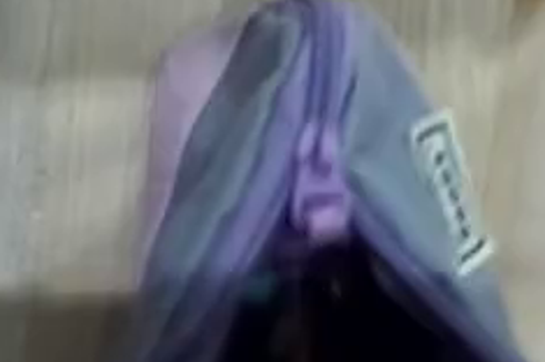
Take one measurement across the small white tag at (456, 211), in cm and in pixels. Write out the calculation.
Physical size ≈ 4.2 cm
Opposite edges: (427, 118), (475, 268)
Apparent size = √((475 − 427)² + (268 − 118)²) = 157 px
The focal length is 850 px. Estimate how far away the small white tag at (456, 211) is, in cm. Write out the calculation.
Distance from the camera = focal length × physical size / apparent size = 850 × 4.2 / 157 = 22.7 cm
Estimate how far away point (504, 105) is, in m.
0.273
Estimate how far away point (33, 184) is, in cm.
25.0
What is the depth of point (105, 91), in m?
0.252
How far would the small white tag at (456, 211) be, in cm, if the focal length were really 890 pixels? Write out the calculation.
Distance from the camera = focal length × physical size / apparent size = 890 × 4.2 / 157 = 23.8 cm
